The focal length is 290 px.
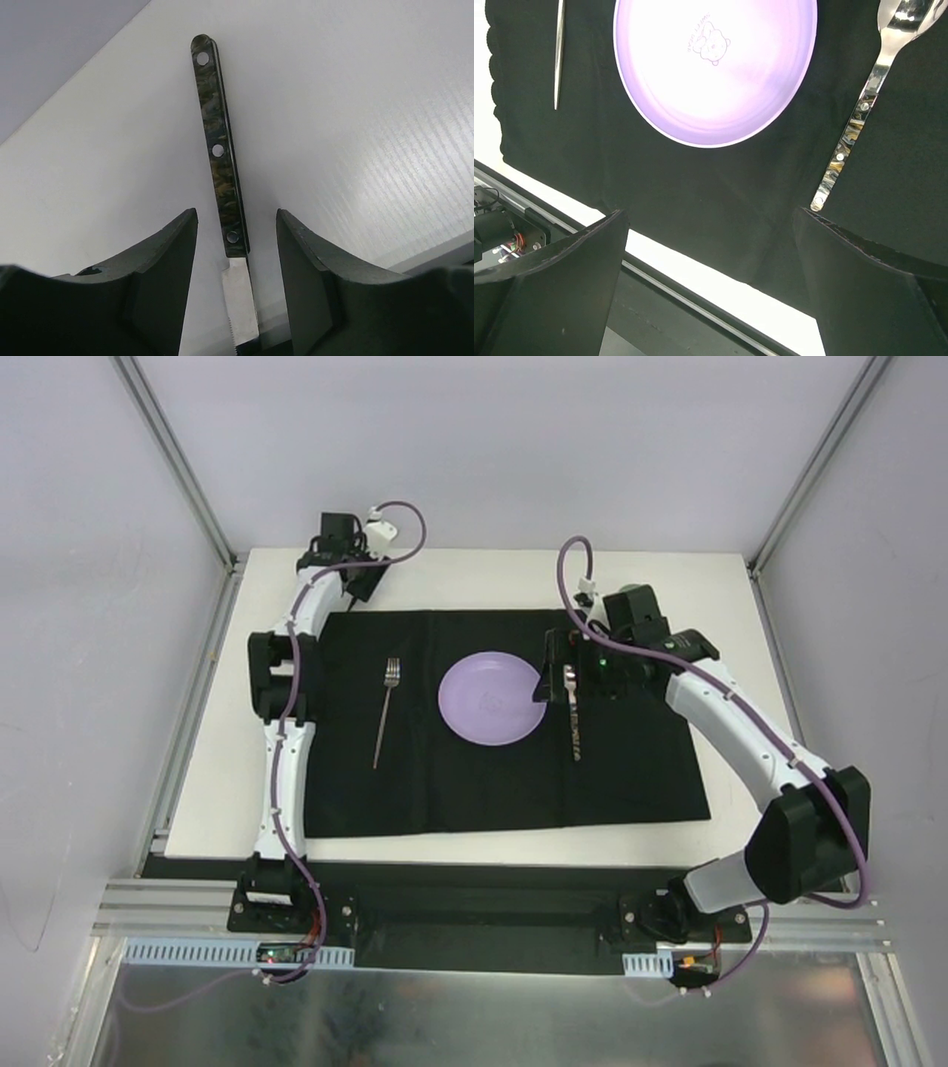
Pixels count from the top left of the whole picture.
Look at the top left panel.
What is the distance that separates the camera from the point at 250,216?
6.15 inches

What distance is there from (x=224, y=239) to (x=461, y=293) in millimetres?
129

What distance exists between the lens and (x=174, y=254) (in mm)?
102

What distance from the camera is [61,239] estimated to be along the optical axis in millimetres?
201

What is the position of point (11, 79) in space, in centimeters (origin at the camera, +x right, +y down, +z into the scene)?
(-14.8, -6.7, 18.8)

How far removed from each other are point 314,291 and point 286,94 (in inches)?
3.82

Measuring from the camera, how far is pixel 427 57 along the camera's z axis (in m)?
0.123

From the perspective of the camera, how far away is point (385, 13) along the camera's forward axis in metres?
0.125

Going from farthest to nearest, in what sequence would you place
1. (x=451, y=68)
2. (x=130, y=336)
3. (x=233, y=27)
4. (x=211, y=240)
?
(x=211, y=240) → (x=233, y=27) → (x=451, y=68) → (x=130, y=336)

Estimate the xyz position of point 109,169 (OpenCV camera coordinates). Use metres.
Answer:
(-0.080, -0.008, 0.179)

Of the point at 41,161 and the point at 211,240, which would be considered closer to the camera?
the point at 211,240

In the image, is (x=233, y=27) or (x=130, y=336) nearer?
(x=130, y=336)

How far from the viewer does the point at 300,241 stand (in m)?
0.099

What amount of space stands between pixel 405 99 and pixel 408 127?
13mm

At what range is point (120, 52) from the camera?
0.545 feet

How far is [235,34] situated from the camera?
0.145 meters

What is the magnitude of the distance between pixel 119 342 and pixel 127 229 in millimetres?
127
